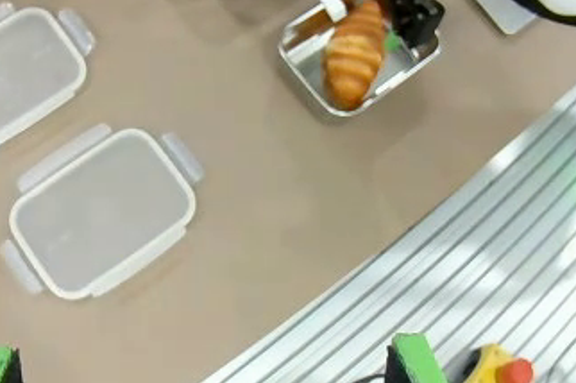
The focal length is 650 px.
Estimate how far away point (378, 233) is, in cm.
72.0
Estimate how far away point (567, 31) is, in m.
0.828
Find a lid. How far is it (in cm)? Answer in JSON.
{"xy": [9, 68], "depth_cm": 73.3}
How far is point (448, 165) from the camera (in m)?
0.751
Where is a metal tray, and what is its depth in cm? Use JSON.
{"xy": [306, 34], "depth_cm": 75.8}
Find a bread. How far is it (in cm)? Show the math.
Pixel: (355, 52)
Edge pixels: (329, 41), (381, 64)
Size in pixels = sqrt((381 - 329)^2 + (64 - 41)^2) = 57 px
Physical size ≈ 6.7 cm
Depth = focal length * physical size / size in pixels = 650 * 6.7 / 57 = 76.4 cm
